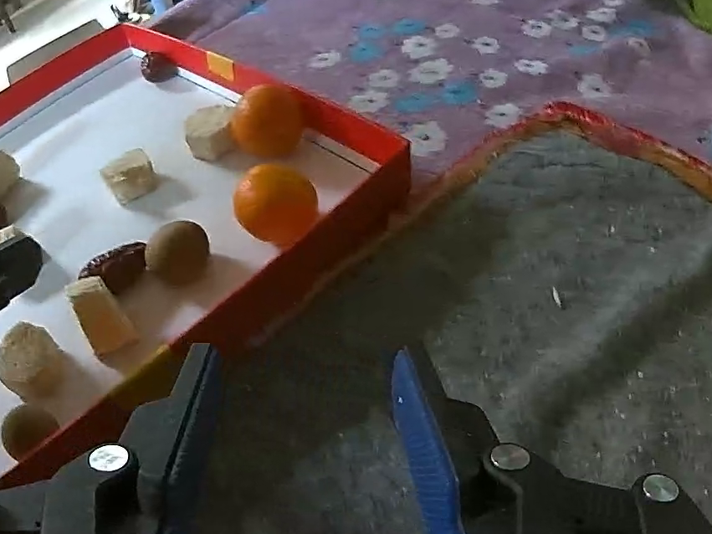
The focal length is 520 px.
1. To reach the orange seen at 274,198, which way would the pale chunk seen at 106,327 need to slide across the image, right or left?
right
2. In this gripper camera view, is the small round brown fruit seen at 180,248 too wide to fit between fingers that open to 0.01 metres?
Yes.
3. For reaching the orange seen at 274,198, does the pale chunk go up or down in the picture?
up
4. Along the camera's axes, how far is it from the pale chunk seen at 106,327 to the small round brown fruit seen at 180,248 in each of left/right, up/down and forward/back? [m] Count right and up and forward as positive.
[0.024, 0.028, 0.021]
